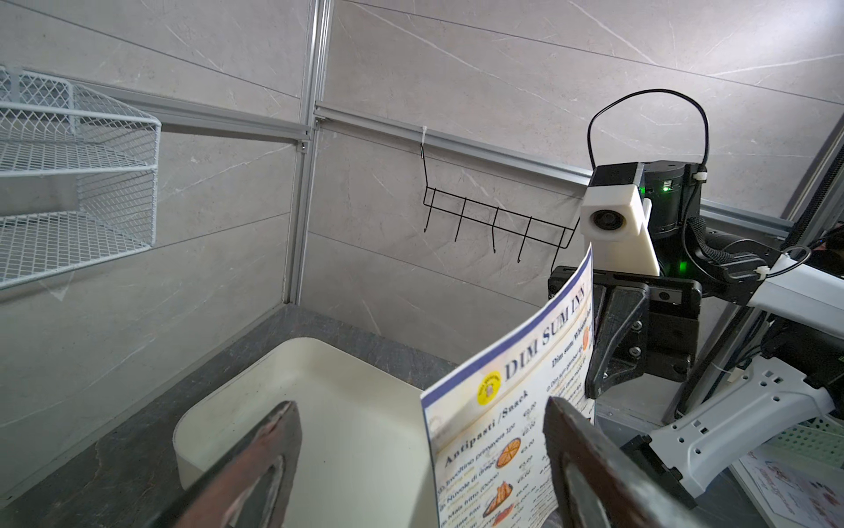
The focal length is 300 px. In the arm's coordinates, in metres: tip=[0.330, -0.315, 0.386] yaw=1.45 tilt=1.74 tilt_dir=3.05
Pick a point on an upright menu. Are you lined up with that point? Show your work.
Upright menu: at (483, 438)
Spot straight below the gripper: (421, 419)
Offset right in the image ≈ 0.031 m
Offset up in the image ≈ 0.021 m, ignoring height (the point only appears below the landing spot because of the viewpoint)
Image right, in the arm's axes = (cos(yaw), sin(yaw)) = (cos(1.45), sin(1.45)) = (0.121, 0.993)
Image up, in the arm's axes = (-sin(yaw), cos(yaw)) = (-0.993, 0.121)
Move = offset right · image right + offset up · image up = 0.031 · (0.121, 0.993) + 0.021 · (-0.993, 0.121) = (-0.017, 0.033) m
New position = tip + move = (0.330, -0.315) + (-0.017, 0.033) = (0.313, -0.282) m
Distance to move = √((-0.017)² + 0.033²) = 0.037 m
Lined up (within 0.02 m)? 0.037 ≥ 0.02, so no
